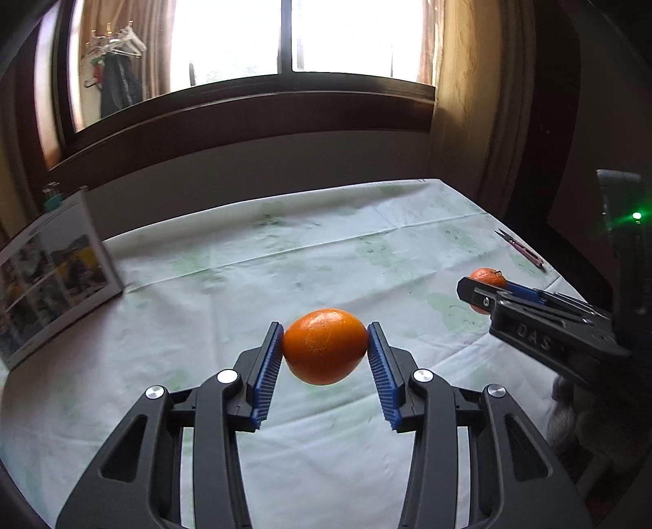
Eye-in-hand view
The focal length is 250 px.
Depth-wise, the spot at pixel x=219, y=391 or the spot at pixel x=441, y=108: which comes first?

Checking the spot at pixel x=219, y=391 against the spot at pixel x=441, y=108, the one with less depth is the spot at pixel x=219, y=391.

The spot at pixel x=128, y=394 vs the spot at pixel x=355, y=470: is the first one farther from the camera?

Yes

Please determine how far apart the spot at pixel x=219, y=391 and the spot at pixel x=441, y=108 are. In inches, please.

Between the spot at pixel x=219, y=391 and the spot at pixel x=441, y=108, the distance is 33.6 in.

